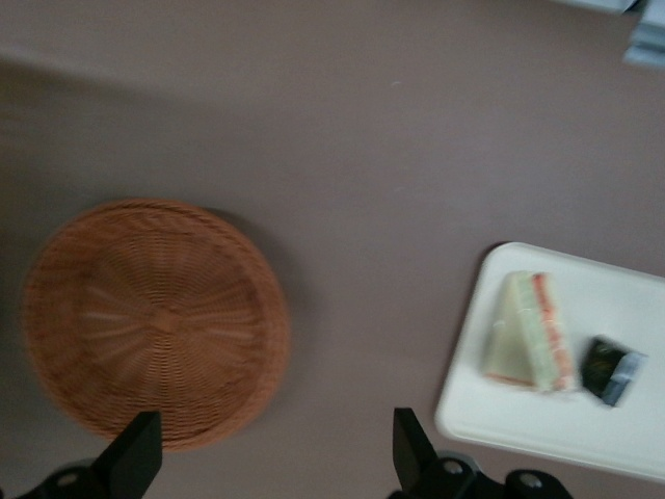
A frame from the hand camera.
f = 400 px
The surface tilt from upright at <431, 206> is 90°.
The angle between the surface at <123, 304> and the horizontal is 2°.
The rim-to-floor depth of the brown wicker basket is 45 mm.
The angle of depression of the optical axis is 82°.
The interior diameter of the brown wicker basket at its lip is 272 mm.
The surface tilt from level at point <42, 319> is 55°.
